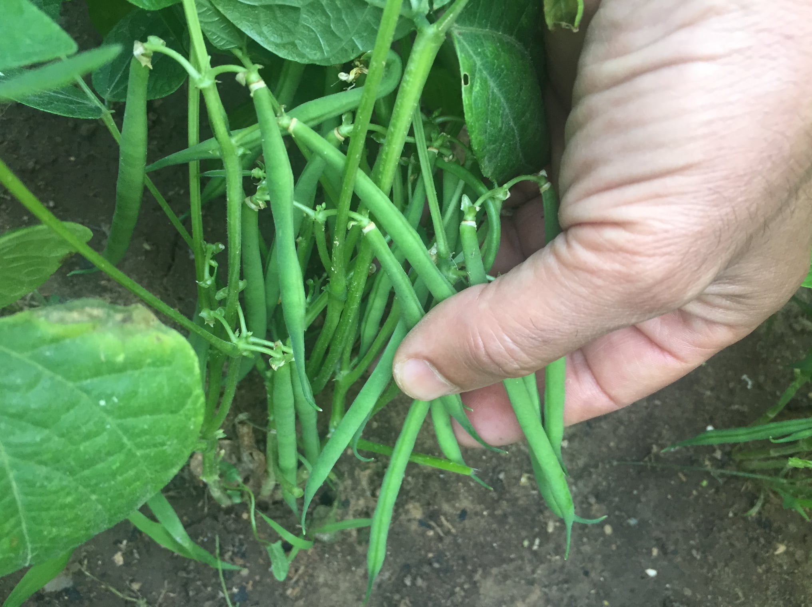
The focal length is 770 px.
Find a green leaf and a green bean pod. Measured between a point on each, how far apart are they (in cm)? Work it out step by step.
Green leaf: at (173, 532), depth ≈ 32.9 cm
Green bean pod: at (283, 225), depth ≈ 23.1 cm
Gap across the image ≈ 13.6 cm
Depth gap = 32.9 − 23.1 = 9.8 cm
Straight-line distance = √(gap across the image² + depth gap²) = √(13.6² + 9.8²) = 16.8 cm
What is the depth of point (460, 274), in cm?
27.0
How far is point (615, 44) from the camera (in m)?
0.242
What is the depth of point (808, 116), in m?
0.228
